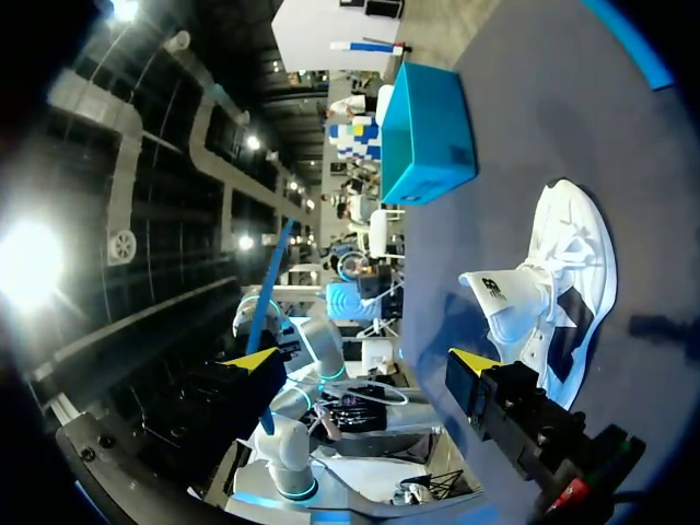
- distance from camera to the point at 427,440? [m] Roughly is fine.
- About 2.2 m.
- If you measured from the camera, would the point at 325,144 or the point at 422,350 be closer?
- The point at 422,350.
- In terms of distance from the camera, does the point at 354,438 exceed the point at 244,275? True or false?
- False.
